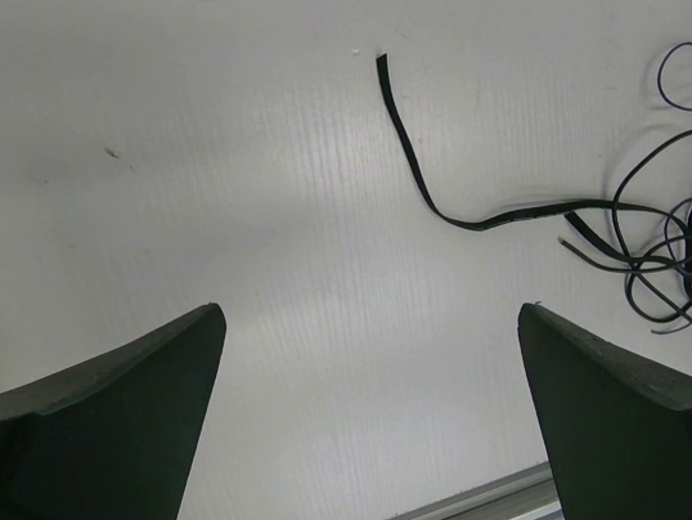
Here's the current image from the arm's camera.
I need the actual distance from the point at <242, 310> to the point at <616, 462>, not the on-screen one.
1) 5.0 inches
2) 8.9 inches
2)
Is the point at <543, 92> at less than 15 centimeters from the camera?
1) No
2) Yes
1)
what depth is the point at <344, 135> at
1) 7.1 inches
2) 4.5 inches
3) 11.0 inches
3)
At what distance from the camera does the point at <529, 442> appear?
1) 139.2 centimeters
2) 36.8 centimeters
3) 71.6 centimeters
2)
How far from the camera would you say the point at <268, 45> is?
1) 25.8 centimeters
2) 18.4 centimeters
1)
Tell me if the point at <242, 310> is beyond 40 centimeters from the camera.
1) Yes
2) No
2)
